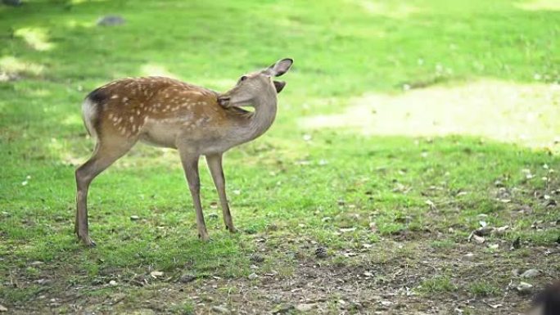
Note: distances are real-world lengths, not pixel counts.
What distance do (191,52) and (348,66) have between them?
116 inches

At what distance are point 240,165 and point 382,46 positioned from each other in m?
13.3

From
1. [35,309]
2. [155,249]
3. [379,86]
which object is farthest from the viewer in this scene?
[379,86]

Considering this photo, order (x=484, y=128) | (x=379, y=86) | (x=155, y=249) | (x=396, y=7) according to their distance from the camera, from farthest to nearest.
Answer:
(x=396, y=7) > (x=379, y=86) > (x=484, y=128) > (x=155, y=249)

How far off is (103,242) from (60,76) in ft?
45.8

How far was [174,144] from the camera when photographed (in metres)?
15.3

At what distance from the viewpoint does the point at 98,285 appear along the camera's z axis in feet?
43.7

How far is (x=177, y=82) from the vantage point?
51.9ft

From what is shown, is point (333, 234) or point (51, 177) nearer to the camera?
point (333, 234)

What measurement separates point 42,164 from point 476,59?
12.8 m

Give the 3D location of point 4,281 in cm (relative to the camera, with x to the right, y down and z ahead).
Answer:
(-208, 94, 1354)

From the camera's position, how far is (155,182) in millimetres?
19641

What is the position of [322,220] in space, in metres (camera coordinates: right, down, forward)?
(0.39, 0.58, 16.59)

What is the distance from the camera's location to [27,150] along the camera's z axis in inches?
861

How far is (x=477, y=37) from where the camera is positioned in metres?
34.9

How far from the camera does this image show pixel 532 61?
3133 cm

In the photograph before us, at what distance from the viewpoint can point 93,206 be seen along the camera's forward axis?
695 inches

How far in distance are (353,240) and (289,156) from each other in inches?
255

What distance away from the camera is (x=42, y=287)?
13234 mm

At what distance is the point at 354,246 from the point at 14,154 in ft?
24.9

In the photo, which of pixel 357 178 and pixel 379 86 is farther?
pixel 379 86

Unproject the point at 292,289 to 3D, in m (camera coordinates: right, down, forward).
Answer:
(0.09, 0.97, 13.23)

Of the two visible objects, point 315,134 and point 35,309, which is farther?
point 315,134
